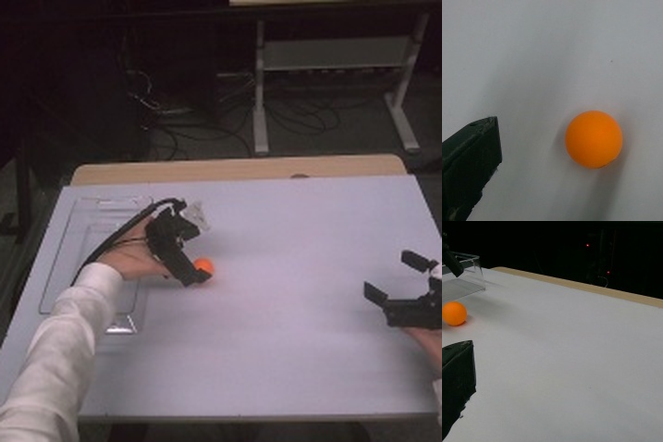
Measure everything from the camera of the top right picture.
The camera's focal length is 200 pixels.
Input: How much distance separates the camera from the small orange ball at [594, 139]?
Output: about 5.2 inches
Input: I'd like to know which is nearer the camera: the surface at [620, 19] or the surface at [493, 131].
Output: the surface at [493, 131]
Input: Between the surface at [653, 206] and the surface at [578, 23], which is at greater depth?
Output: the surface at [578, 23]
Input: Please tell me the depth of the surface at [444, 86] as seen from the camera.
Output: about 8.6 inches
Input: Judge whether the surface at [551, 95] lies more than 4 inches away from the camera.
Output: yes
